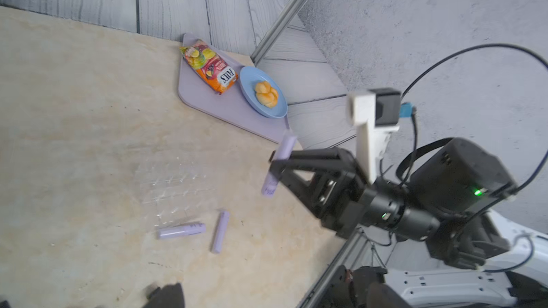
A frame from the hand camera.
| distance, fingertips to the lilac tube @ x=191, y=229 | 34.8 cm. |
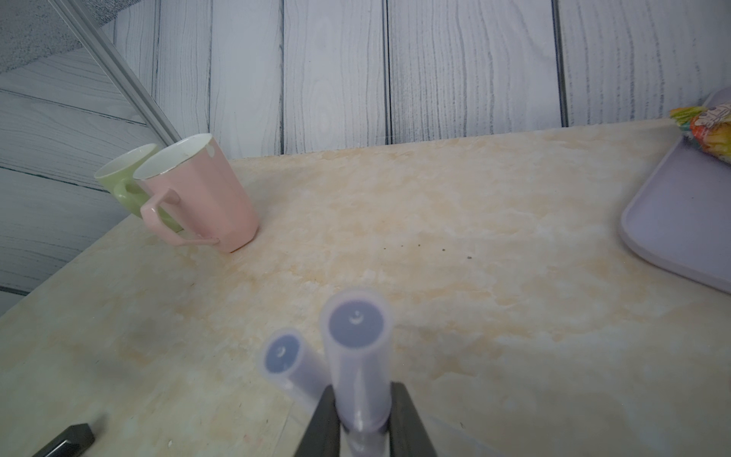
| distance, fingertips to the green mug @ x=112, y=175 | 38.3 cm. |
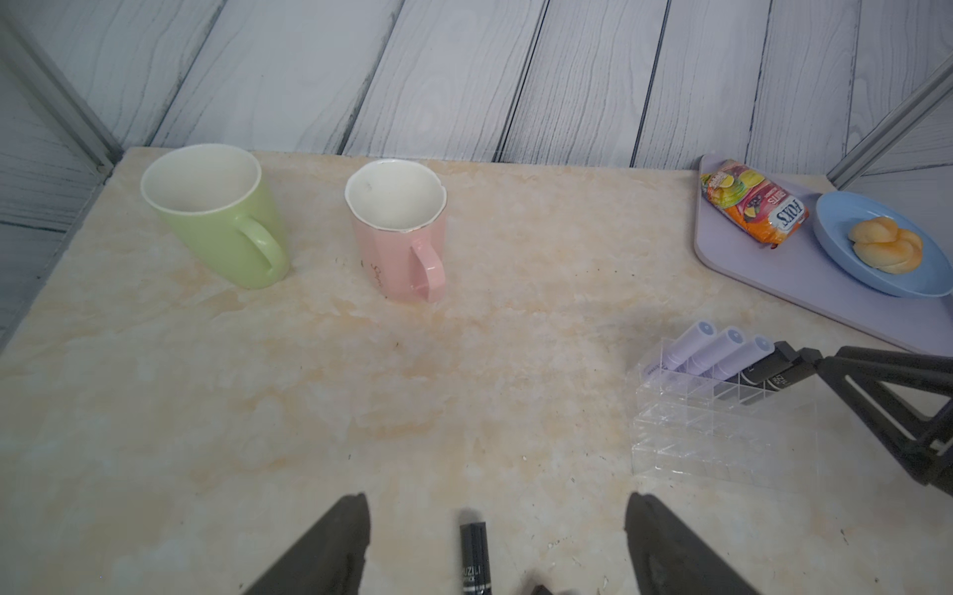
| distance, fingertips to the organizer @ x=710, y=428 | 31.9 cm. |
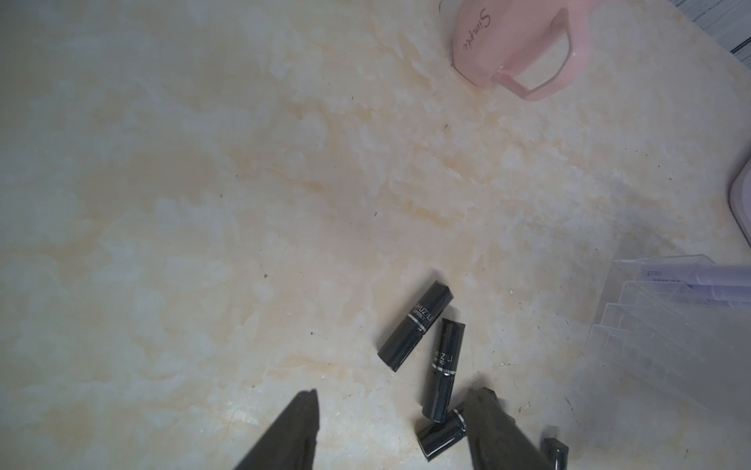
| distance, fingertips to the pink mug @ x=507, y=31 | 22.0 cm. |
